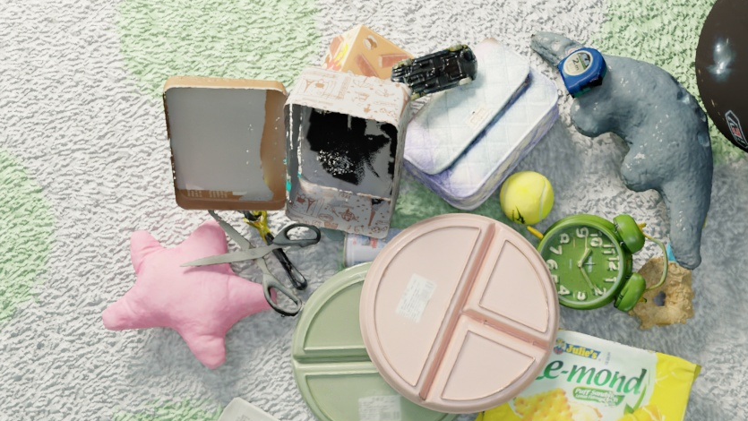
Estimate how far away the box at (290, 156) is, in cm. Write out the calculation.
Edges: (166, 126), (403, 160)
Physical size ≈ 27.2 cm
Size in pixels = √((403 − 166)² + (160 − 126)²) = 239 px
Focal length ≈ 820 px
Depth = focal length × physical size ÷ size in pixels = 820 × 27.2 ÷ 239 = 93.3 cm
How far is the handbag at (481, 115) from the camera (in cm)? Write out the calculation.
Edges: (529, 63), (427, 187)
Physical size ≈ 19.5 cm
Size in pixels = √((529 − 427)² + (187 − 63)²) = 161 px
Depth = focal length × physical size ÷ size in pixels = 820 × 19.5 ÷ 161 = 99.3 cm
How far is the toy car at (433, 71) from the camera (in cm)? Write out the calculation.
Edges: (392, 81), (475, 57)
Physical size ≈ 10.2 cm
Size in pixels = √((475 − 392)² + (81 − 57)²) = 86 px
Depth = focal length × physical size ÷ size in pixels = 820 × 10.2 ÷ 86 = 97.3 cm
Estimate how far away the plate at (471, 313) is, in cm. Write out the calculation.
Edges: (358, 312), (559, 312)
Physical size ≈ 22.7 cm
Size in pixels = 559 − 358 = 201 px
Depth = focal length × physical size ÷ size in pixels = 820 × 22.7 ÷ 201 = 92.6 cm
